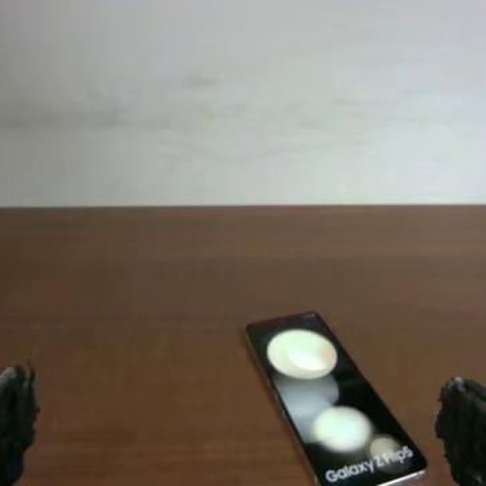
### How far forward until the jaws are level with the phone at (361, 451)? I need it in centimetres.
12.2 cm

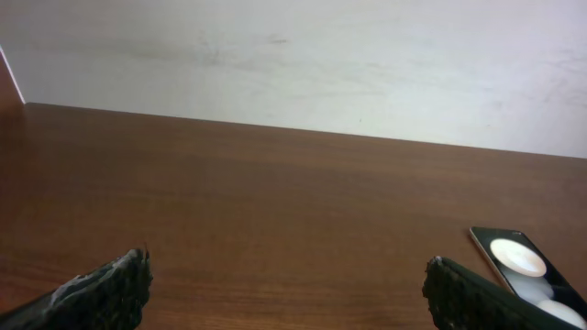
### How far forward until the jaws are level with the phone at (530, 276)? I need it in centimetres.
16.7 cm

